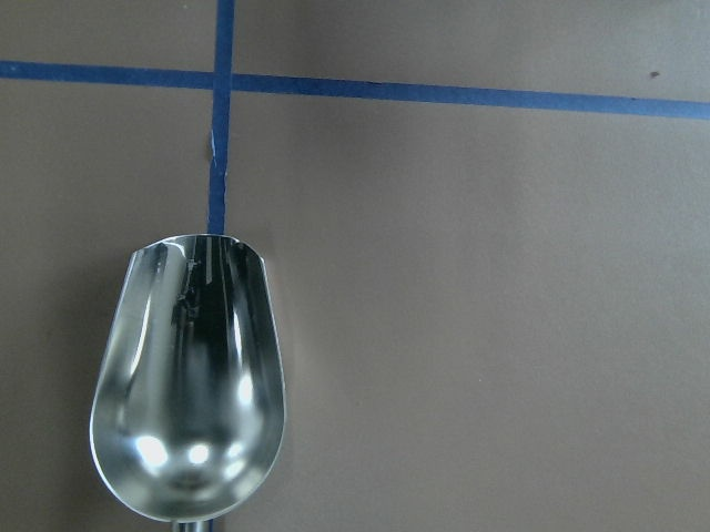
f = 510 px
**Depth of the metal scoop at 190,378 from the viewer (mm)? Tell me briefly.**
Close to 276mm.

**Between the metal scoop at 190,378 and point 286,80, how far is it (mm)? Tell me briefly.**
Around 178mm.

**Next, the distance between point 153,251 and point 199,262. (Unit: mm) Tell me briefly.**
Roughly 25mm.

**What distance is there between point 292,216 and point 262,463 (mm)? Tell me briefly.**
roughly 138mm

